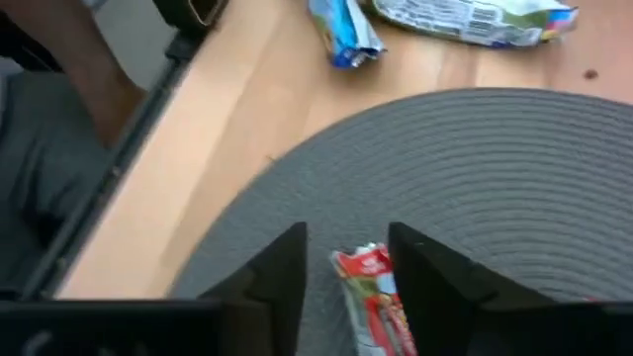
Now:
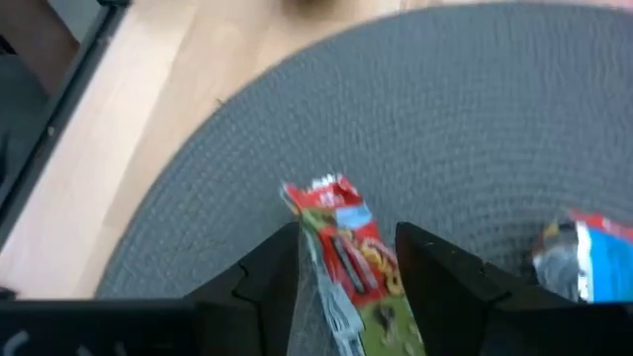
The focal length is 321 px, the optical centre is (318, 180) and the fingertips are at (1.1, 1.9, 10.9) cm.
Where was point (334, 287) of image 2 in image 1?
[375, 349]
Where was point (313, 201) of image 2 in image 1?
[357, 265]
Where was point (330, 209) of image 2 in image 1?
[373, 275]
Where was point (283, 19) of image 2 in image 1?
[329, 87]
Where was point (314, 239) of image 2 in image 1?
[356, 301]
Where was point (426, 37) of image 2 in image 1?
[460, 115]
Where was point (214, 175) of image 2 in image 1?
[264, 227]
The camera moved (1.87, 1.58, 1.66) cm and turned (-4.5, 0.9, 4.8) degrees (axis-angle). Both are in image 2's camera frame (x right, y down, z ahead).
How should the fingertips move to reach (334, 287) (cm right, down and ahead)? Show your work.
Match in image 1: (375, 349)
Lens distortion: small
Corrected for the turn = (375, 349) rotated by (4.5, -0.9, -4.8) degrees = (380, 313)
Disparity in x = 380 − 334 = 46 px
Pixels from centre = 380 − 318 = 62 px
Depth = (focal length × move right − pixels from centre × move ahead) / disparity = (321 × 1.87 − 62 × 1.66) / 46 = (600.27 − 102.92) / 46 = 497.35 / 46 = 10.8 cm
Right of the camera = (x − centre x) × depth / focal length = (334 − 318) × 10.8 / 321 = 0.5 cm
Down from the camera = (y − centre y) × depth / focal length = (287 − 180) × 10.8 / 321 = 3.6 cm
From the fingertips = (right, down, depth) − fingertips = (0.5, 3.6, 10.8) − (1.1, 1.9, 10.9) = (-0.6, 1.7, -0.1) cm
Between the fingers? maybe
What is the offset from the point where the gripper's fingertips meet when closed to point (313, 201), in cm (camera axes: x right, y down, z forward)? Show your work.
Match in image 1: (357, 265)
Lens distortion: small
Corrected for the turn = (357, 265) rotated by (4.5, -0.9, -4.8) degrees = (357, 235)
Disparity in x = 357 − 313 = 44 px
Pixels from centre = 357 − 318 = 39 px
Depth = (focal length × move right − pixels from centre × move ahead) / disparity = (321 × 1.87 − 39 × 1.66) / 44 = (600.27 − 64.74) / 44 = 535.53 / 44 = 12.2 cm
Right of the camera = (x − centre x) × depth / focal length = (313 − 318) × 12.2 / 321 = -0.2 cm
Down from the camera = (y − centre y) × depth / focal length = (201 − 180) × 12.2 / 321 = 0.8 cm
From the fingertips = (right, down, depth) − fingertips = (-0.2, 0.8, 12.2) − (1.1, 1.9, 10.9) = (-1.3, -1.1, 1.3) cm
Between the fingers? no
